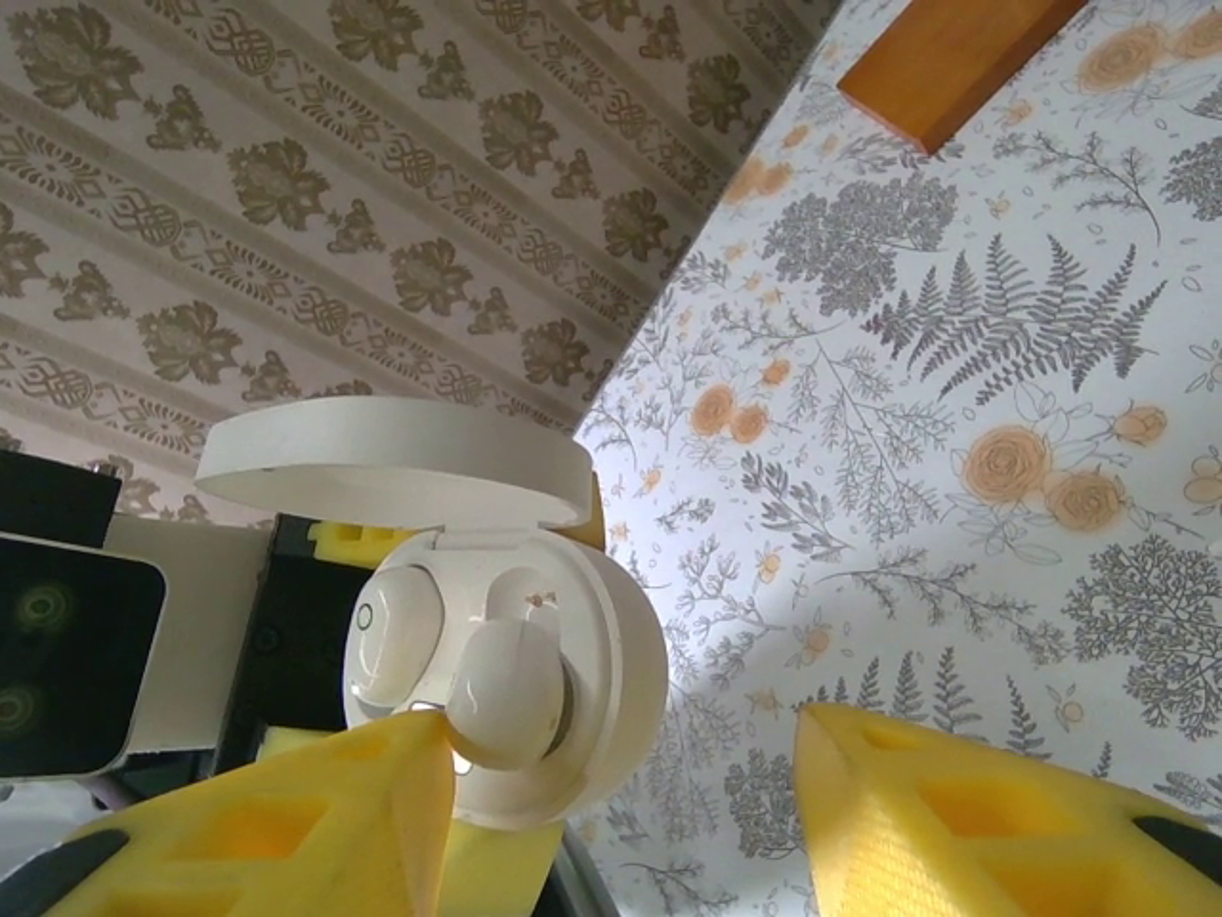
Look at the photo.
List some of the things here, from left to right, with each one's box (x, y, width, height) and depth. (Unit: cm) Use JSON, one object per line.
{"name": "white wireless earbud", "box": [344, 565, 99, 144], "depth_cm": 11.1}
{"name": "white wireless earbud", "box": [445, 619, 120, 151], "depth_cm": 9.0}
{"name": "brown wooden block", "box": [838, 0, 248, 153], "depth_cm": 48.2}

